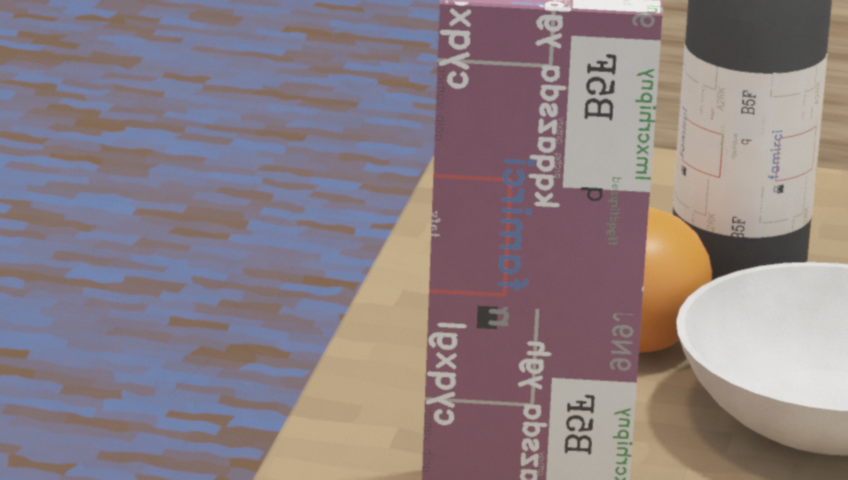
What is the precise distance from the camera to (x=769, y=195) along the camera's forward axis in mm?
1350

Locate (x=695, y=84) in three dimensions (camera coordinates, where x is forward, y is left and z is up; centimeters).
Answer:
(134.3, -11.4, 6.5)

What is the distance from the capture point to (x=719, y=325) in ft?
4.32

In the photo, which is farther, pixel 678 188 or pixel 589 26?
pixel 678 188

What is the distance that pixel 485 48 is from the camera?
43.06 inches

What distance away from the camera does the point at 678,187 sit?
1.37 meters

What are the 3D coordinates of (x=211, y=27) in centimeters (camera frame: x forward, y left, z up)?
(403.2, 26.8, 26.8)

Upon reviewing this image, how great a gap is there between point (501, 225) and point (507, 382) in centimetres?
6.2

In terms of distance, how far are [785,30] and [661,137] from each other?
39.6 centimetres

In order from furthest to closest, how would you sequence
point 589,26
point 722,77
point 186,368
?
1. point 186,368
2. point 722,77
3. point 589,26

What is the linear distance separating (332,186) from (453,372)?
246.9 centimetres

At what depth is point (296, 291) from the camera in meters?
3.37

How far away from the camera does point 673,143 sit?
67.42 inches

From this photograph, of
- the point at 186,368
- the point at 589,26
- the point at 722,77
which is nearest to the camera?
the point at 589,26

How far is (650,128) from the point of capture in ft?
3.62

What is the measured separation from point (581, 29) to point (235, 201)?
98.14 inches

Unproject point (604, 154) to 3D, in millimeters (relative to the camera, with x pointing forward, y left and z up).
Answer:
(1108, -62, 30)

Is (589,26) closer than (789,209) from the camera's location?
Yes

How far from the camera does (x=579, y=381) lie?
114.7 centimetres

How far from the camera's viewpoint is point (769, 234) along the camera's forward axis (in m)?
1.36

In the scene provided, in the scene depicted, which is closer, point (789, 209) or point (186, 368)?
point (789, 209)

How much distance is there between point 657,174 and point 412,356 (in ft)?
0.73

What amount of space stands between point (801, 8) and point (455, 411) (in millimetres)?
268
